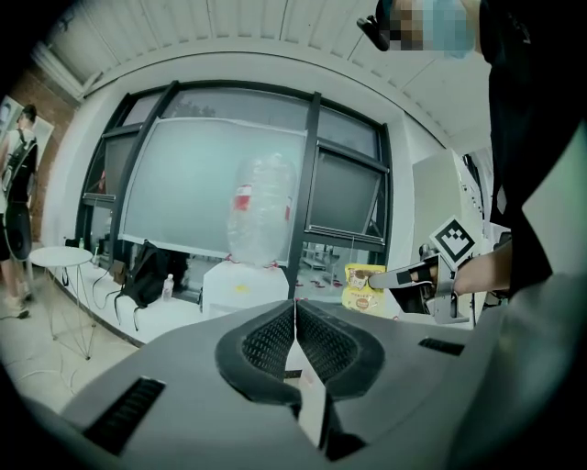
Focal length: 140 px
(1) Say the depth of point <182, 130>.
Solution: 0.964 m.
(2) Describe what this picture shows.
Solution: A fisheye view past a dark gripper shows a room with a big window, a large clear plastic bottle on a white base, and a masked person using a hand-held device near a yellow packet.
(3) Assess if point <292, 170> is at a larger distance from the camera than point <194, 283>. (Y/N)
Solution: N.
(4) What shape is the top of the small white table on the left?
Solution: Round
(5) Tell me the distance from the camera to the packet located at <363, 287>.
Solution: 0.231 m.
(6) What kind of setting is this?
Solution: An indoor room with large windows
